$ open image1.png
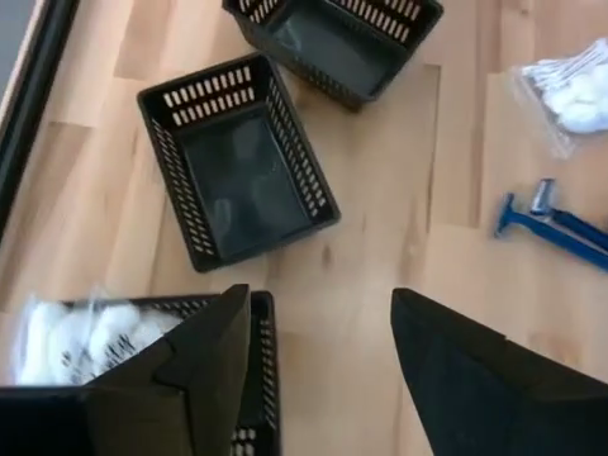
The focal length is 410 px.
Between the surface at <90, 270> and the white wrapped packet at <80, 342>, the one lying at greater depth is the surface at <90, 270>.
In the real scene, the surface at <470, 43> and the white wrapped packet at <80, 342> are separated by 16.6 in, point to point.
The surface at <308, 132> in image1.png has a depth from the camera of 14.8 in.
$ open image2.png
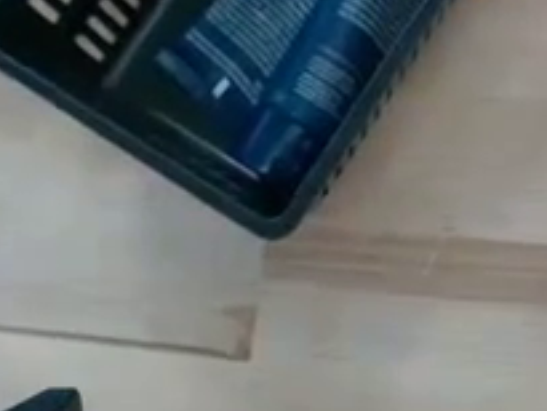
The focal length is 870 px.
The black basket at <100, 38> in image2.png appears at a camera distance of 11.2 in.
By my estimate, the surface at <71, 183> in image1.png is 13.9 in from the camera.
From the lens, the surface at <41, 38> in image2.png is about 10.5 in away.
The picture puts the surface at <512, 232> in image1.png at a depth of 14.2 in.
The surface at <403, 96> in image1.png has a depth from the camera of 15.3 in.
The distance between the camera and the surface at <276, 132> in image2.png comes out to 9.9 in.
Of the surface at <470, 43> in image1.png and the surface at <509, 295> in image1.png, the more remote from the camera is the surface at <470, 43> in image1.png.
